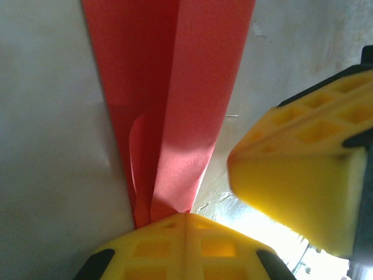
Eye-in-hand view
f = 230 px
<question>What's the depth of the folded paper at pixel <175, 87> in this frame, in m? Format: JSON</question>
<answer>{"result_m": 0.073}</answer>
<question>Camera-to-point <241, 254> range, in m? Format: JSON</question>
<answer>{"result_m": 0.062}</answer>
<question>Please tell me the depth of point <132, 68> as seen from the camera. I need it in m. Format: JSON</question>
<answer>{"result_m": 0.062}</answer>
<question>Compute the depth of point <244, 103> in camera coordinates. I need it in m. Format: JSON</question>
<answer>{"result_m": 0.111}</answer>
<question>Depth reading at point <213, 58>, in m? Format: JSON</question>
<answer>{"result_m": 0.081}</answer>
